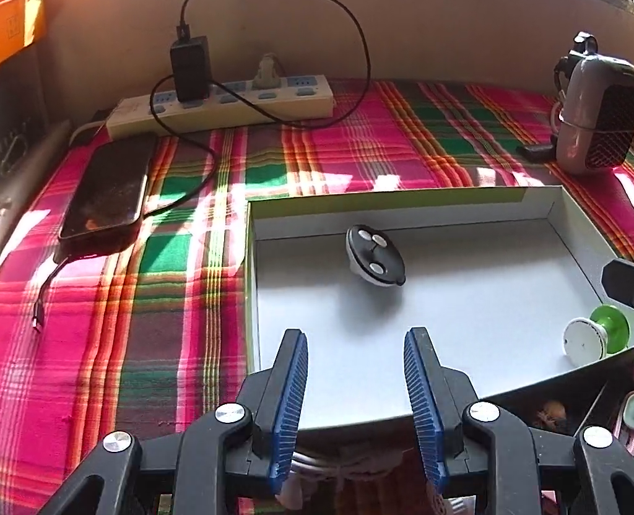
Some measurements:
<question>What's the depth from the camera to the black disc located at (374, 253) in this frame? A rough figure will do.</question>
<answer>Roughly 23 cm.</answer>
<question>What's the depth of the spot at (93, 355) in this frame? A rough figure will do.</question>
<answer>Roughly 20 cm.</answer>
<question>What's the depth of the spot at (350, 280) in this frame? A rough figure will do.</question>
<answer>Roughly 24 cm.</answer>
